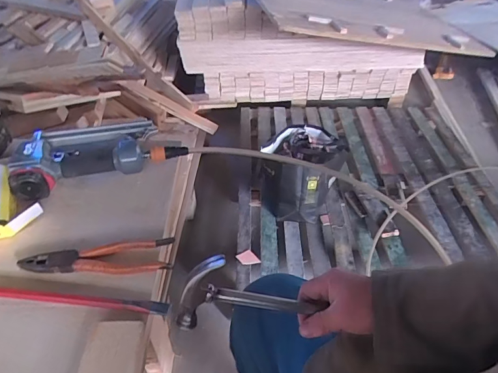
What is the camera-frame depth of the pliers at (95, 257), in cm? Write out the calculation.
Opposite edges: (20, 259), (171, 244)
Real size parallel to the image plane ~ 20.5 cm
Apparent size = sqrt((171 - 20)**2 + (259 - 244)**2) = 152 px
Focal length ~ 380 px
Depth = focal length * real size / apparent size = 380 * 20.5 / 152 = 51.2 cm
